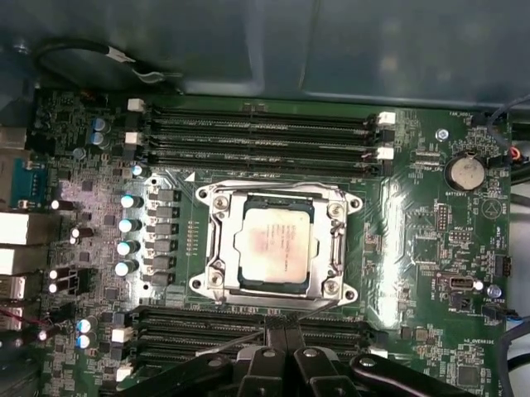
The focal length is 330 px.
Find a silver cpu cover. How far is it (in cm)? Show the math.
Position in the image: (284, 247)
Edge pixels: (207, 240), (346, 248)
Size in the image = sqrt((346 - 207)^2 + (248 - 240)^2) = 139 px
Real size ≈ 8.3 cm
Depth = focal length * real size / size in the image = 330 * 8.3 / 139 = 19.7 cm
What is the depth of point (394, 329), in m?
0.199
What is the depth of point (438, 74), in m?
0.164
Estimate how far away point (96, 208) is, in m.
0.206
